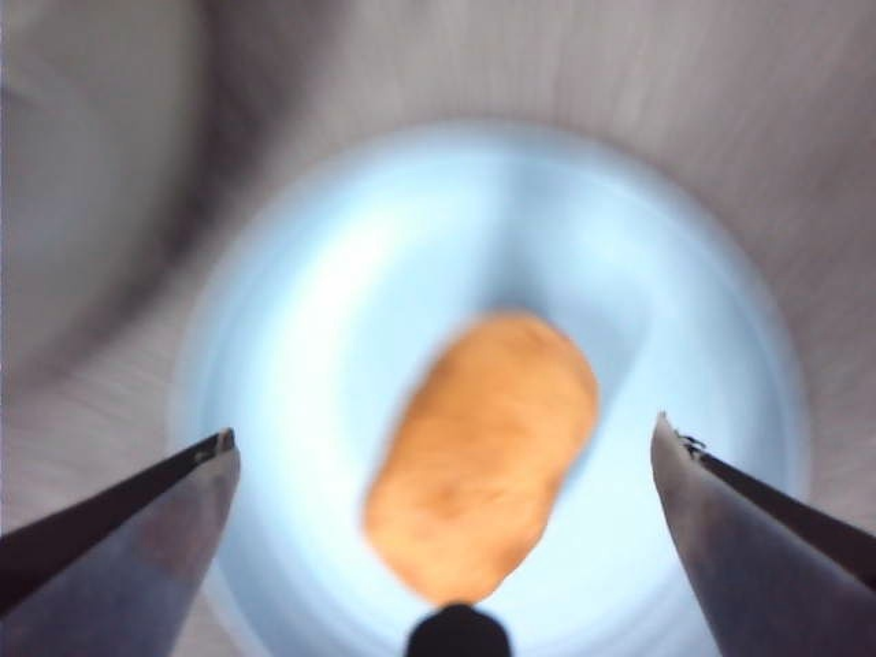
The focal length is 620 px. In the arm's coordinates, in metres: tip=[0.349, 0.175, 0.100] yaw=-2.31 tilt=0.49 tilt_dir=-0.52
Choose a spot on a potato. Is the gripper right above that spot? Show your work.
Potato: at (500, 418)
Going straight down, the gripper lands at: (461, 435)
Error right in the picture ≈ 0.010 m
Error up in the picture ≈ 0.005 m
Picture right, in the arm's axes = (cos(yaw), sin(yaw)) = (cos(-2.31), sin(-2.31)) = (-0.674, -0.739)
Picture up, in the arm's axes = (-sin(yaw), cos(yaw)) = (0.739, -0.674)
Move = error right · picture right + error up · picture up = 0.010 · (-0.674, -0.739) + 0.005 · (0.739, -0.674) = (-0.003, -0.011) m
Target = tip + move = (0.349, 0.175) + (-0.003, -0.011) = (0.346, 0.164) m
Length of the move = √((-0.003)² + (-0.011)²) = 0.011 m
Lined up (within 0.02 m)? 0.011 < 0.02, so yes
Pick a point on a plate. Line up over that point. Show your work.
Plate: at (430, 229)
Going straight down, the gripper lands at: (461, 435)
Error right in the picture ≈ -0.015 m
Error up in the picture ≈ 0.069 m
Picture right, in the arm's axes = (cos(yaw), sin(yaw)) = (cos(-2.31), sin(-2.31)) = (-0.674, -0.739)
Picture up, in the arm's axes = (-sin(yaw), cos(yaw)) = (0.739, -0.674)
Move = error right · picture right + error up · picture up = -0.015 · (-0.674, -0.739) + 0.069 · (0.739, -0.674) = (0.061, -0.035) m
Target = tip + move = (0.349, 0.175) + (0.061, -0.035) = (0.410, 0.140) m
Length of the move = √(0.061² + (-0.035)²) = 0.070 m
Lined up already (within 0.02 m)? 0.070 ≥ 0.02, so no
